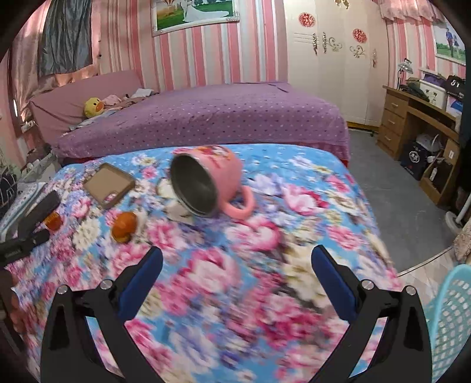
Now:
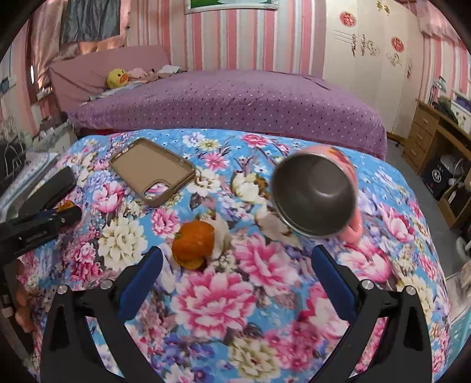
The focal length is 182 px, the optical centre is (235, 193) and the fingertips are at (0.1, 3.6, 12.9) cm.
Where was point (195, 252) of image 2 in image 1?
[122, 230]
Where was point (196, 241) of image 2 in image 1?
[121, 222]
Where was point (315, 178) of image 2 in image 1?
[194, 172]
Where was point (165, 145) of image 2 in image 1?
[119, 166]
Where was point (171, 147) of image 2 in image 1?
[123, 167]
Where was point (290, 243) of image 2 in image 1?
[185, 221]
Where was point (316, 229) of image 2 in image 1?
[203, 210]
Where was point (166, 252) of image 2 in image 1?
[110, 234]
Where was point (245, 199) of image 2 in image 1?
[163, 196]
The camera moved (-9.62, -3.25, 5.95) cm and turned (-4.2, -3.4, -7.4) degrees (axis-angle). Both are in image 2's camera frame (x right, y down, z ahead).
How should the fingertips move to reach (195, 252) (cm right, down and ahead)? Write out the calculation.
Match in image 1: (122, 230)
Lens distortion: too large to triangulate
Depth ≈ 13.0 cm
Right of the camera ≈ -3.1 cm
Down from the camera ≈ 4.4 cm
From the fingertips = (right, down, depth) − fingertips = (-3.1, 4.4, 13.0) − (0.1, 3.6, 12.9) = (-3.2, 0.8, 0.1) cm
Would closing now pinch that exact spot? maybe
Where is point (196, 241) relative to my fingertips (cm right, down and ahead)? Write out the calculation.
Match in image 1: (121, 222)
Lens distortion: too large to triangulate
Depth ≈ 13.1 cm
Right of the camera ≈ -3.0 cm
Down from the camera ≈ 3.6 cm
From the fingertips = (right, down, depth) − fingertips = (-3.0, 3.6, 13.1) − (0.1, 3.6, 12.9) = (-3.1, 0.0, 0.2) cm
Would closing now pinch that exact spot? maybe
